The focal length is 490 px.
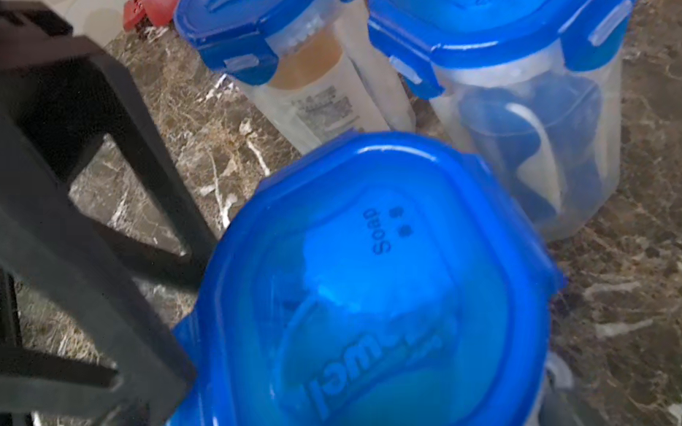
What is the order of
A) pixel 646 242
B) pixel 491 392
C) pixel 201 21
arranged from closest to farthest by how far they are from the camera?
1. pixel 491 392
2. pixel 201 21
3. pixel 646 242

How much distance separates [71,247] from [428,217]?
0.260ft

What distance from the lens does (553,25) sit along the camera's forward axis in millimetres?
129

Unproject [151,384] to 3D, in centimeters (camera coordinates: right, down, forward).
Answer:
(-4.4, 3.6, 12.0)

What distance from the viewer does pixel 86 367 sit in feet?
0.398

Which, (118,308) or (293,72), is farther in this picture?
(293,72)

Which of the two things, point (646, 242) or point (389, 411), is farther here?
point (646, 242)

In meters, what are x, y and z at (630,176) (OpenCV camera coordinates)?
(0.147, -0.018, 0.247)

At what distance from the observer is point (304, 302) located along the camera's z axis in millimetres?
125

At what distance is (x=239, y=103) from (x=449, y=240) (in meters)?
0.332

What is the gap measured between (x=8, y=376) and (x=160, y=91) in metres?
0.408

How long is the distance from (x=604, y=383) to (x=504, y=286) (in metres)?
0.146

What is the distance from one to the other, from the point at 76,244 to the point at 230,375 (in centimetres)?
4.5

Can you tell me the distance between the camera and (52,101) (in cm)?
14.6

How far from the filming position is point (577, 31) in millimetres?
131

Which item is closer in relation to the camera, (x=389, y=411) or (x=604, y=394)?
(x=389, y=411)

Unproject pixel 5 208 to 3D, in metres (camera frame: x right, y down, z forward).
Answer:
(-0.063, -0.001, 0.093)

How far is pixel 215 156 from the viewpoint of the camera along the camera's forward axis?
1.303 ft

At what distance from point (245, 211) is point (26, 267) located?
0.055 metres

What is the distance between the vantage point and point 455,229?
0.382 ft

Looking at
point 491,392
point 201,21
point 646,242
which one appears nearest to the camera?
point 491,392

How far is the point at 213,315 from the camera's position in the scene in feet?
0.427

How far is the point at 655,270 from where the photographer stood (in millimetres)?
227
